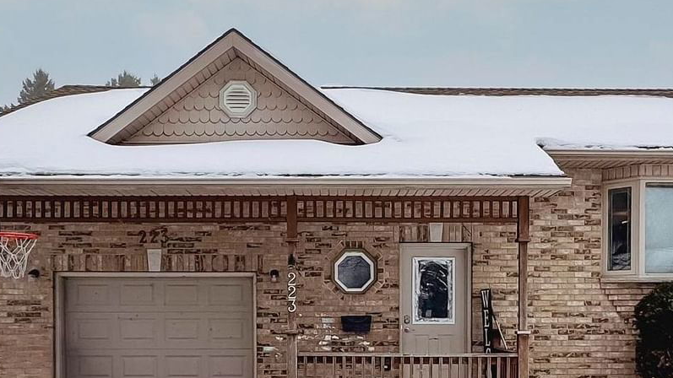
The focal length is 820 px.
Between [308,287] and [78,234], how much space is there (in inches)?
119

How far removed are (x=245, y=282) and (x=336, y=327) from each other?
4.39 ft

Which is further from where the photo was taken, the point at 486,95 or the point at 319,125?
the point at 486,95

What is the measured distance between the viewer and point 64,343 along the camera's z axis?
10703 mm

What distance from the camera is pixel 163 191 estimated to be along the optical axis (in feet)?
31.8

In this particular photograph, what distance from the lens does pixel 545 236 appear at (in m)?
10.9

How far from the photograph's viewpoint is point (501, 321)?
10812 mm

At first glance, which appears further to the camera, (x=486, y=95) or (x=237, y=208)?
(x=486, y=95)

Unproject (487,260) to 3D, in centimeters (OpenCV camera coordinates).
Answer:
(203, 96, 1091)

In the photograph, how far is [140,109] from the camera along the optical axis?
10.4 metres

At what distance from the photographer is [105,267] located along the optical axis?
10.5 m

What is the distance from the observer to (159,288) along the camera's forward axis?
1078 cm

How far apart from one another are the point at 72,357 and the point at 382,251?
427cm

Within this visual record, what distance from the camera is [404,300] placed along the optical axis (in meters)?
10.9

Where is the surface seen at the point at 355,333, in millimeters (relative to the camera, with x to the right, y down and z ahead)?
(258, 1893, 10659)

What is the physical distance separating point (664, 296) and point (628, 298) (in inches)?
28.0

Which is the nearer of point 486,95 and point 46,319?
point 46,319

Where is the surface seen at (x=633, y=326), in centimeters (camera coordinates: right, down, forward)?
(395, 183, 1070)

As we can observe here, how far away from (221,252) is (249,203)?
3.38ft

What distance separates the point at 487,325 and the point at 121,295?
4827 mm

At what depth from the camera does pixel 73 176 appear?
9.22 m
